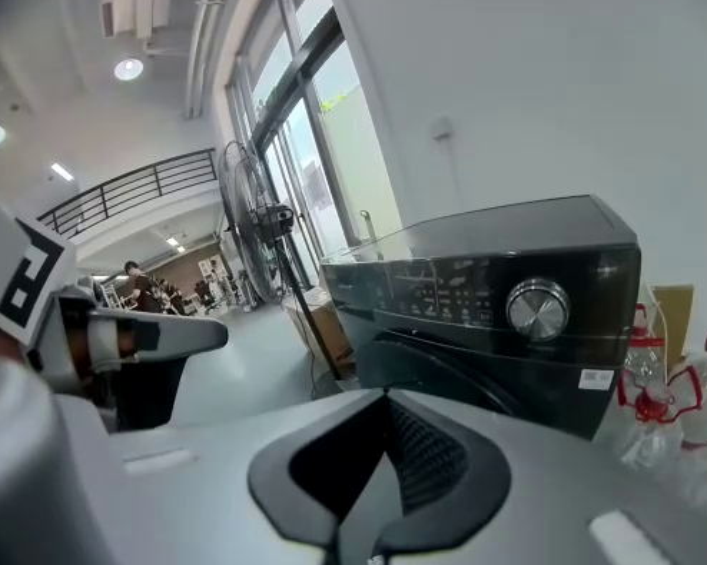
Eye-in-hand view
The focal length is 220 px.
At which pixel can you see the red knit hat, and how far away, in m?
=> No red knit hat in view, so I can't say.
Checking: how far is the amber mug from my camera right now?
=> I'd need a view that shows the amber mug, and this one doesn't.
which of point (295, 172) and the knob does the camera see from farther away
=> Point (295, 172).
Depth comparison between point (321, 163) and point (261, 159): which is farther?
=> Point (261, 159).
